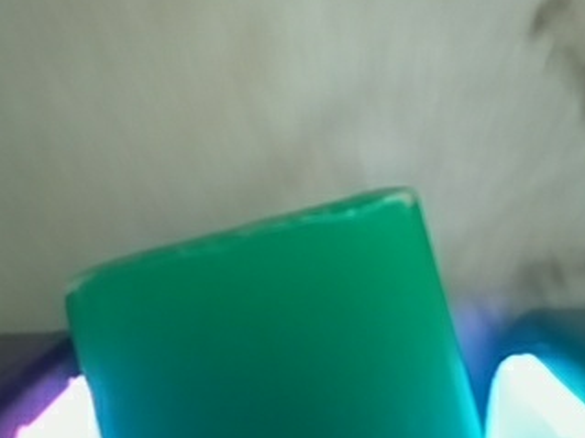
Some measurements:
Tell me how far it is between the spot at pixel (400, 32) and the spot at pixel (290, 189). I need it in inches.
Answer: 1 inch
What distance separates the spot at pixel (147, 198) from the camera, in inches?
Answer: 3 inches
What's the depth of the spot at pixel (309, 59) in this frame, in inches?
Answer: 3 inches
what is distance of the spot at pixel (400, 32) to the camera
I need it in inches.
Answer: 3 inches
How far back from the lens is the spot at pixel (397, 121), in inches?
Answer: 3 inches
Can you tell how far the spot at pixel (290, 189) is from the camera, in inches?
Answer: 3 inches
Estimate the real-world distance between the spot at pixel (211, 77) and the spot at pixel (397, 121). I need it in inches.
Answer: 1 inch
